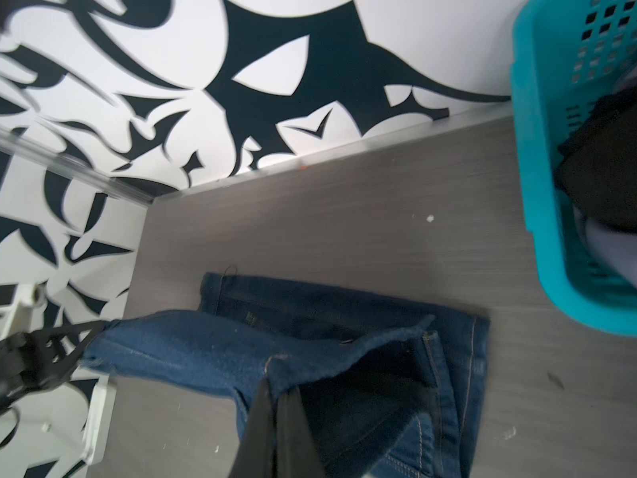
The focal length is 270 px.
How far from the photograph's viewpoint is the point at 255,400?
0.080m

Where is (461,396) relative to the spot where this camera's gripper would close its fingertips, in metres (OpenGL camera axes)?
(0.156, -0.099, -0.201)

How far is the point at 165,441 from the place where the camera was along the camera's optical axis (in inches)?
18.66

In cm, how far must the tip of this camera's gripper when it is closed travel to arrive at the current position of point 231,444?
41.9

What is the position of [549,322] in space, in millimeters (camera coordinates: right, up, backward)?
(216, -74, -287)

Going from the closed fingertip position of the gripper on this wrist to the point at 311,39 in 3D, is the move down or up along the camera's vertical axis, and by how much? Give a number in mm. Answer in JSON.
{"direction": "up", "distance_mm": 263}

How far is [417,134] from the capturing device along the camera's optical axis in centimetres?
41.0

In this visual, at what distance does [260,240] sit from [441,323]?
1.033 ft

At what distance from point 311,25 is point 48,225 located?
2.311 ft

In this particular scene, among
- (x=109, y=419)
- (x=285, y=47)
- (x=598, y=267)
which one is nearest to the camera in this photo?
(x=598, y=267)

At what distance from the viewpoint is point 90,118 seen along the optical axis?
0.439m

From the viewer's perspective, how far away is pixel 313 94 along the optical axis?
38.0 centimetres

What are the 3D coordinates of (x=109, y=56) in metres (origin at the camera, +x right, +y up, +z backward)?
(-0.281, 0.230, -0.325)

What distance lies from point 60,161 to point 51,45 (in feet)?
1.214

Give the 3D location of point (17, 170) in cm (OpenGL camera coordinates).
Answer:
(-66.5, 14.3, -50.6)

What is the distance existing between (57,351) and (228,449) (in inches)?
11.12

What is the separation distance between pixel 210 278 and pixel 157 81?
335 mm

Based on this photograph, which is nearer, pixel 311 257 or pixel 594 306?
pixel 594 306

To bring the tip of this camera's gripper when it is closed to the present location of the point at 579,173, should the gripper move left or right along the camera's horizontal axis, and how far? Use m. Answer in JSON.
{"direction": "right", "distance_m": 0.215}

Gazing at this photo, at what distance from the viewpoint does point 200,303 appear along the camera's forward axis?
52.4cm

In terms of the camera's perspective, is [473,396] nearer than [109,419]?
Yes

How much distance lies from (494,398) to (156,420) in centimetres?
57.7

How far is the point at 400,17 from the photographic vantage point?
0.288m

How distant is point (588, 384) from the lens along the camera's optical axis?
265mm

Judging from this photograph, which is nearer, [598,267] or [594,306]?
[594,306]

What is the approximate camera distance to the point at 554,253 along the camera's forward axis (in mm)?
215

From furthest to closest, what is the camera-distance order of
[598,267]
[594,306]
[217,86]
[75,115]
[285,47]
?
[75,115] > [217,86] > [285,47] > [598,267] > [594,306]
